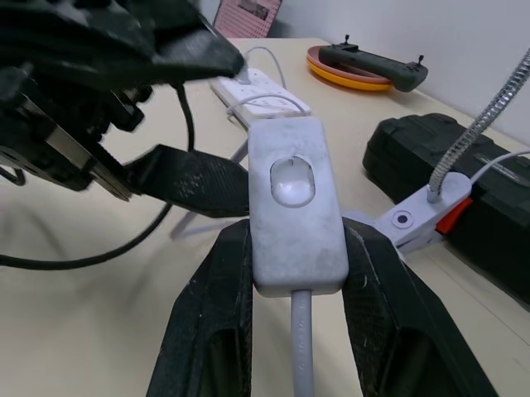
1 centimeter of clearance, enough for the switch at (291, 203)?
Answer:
no
